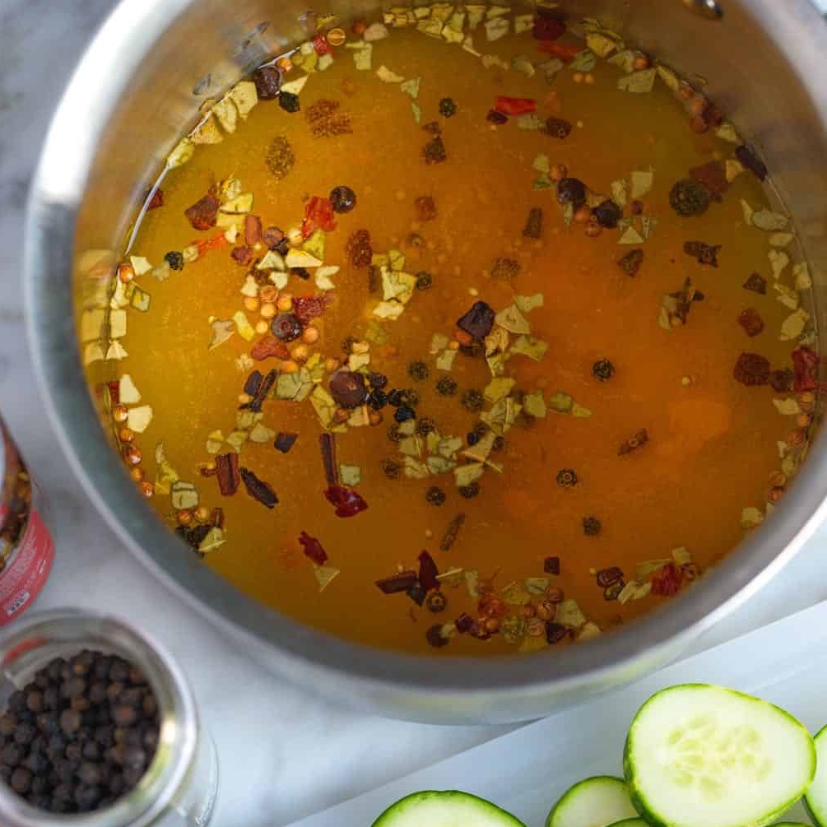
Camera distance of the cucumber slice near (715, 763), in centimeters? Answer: 46.7 cm.
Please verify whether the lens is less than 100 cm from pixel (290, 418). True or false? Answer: True.
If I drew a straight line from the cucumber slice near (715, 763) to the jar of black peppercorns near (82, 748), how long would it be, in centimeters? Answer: 14.3 cm.
